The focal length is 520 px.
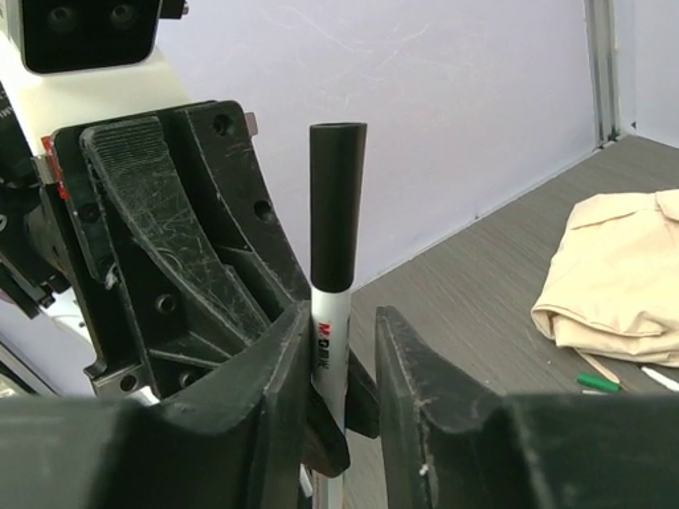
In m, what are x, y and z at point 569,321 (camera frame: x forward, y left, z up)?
(0.566, -0.254, -0.074)

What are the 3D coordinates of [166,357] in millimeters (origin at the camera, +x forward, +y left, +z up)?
(177, 58, -35)

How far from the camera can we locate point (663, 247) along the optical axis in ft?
1.958

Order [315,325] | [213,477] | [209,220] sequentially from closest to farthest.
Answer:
[213,477], [315,325], [209,220]

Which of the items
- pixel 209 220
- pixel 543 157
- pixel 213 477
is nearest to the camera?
pixel 213 477

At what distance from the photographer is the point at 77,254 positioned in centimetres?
17.6

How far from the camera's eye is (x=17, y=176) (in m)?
0.224

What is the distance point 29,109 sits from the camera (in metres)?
0.165

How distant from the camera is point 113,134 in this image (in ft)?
0.517

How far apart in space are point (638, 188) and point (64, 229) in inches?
31.64

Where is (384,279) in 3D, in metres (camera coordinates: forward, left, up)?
(0.811, -0.071, -0.039)

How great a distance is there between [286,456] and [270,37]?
2.152ft

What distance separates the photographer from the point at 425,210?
0.879 metres

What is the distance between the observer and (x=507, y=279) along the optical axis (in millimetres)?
712

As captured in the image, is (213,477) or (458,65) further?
(458,65)

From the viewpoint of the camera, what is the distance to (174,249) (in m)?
0.157

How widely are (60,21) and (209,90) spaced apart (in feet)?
1.777

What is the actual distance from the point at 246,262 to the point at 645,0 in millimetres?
840

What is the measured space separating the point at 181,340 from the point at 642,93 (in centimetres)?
90.4

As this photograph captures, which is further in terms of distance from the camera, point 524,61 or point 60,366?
point 524,61

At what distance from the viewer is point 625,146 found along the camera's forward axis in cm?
85.5

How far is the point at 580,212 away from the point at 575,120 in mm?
265

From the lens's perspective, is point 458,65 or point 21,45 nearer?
point 21,45
